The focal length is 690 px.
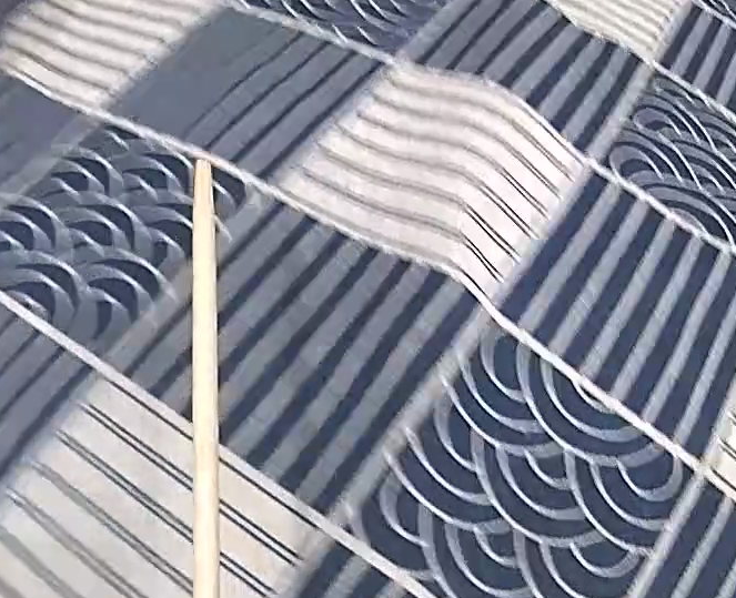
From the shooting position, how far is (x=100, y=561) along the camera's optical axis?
14.9 cm

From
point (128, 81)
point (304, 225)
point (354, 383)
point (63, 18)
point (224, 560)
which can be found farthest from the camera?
point (63, 18)

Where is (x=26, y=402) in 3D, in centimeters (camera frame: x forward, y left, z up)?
(17.0, 9.3, -2.6)

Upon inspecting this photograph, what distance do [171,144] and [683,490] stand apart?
0.184 metres

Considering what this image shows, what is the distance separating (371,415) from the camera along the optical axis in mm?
172

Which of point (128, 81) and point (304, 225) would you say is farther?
point (128, 81)

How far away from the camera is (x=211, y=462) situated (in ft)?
0.428

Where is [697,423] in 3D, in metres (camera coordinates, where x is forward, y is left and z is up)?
(0.177, -0.095, -0.028)

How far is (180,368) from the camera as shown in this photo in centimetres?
17.6

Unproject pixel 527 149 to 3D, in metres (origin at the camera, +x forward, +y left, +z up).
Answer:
(0.219, -0.054, 0.051)

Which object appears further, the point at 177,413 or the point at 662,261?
the point at 662,261

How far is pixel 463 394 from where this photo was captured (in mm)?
175

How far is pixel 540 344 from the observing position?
0.184 meters

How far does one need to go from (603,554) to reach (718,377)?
0.066 meters

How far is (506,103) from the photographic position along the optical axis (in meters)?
0.229

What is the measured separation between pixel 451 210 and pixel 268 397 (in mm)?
80

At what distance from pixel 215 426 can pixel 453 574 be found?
6.7 centimetres

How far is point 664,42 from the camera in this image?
258mm

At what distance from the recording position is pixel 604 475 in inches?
6.59

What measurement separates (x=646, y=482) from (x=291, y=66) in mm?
174

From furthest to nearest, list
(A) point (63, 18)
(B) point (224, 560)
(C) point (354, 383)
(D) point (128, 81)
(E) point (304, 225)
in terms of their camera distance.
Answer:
1. (A) point (63, 18)
2. (D) point (128, 81)
3. (E) point (304, 225)
4. (C) point (354, 383)
5. (B) point (224, 560)

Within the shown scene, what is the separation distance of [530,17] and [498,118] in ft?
0.216

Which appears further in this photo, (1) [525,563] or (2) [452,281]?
(2) [452,281]
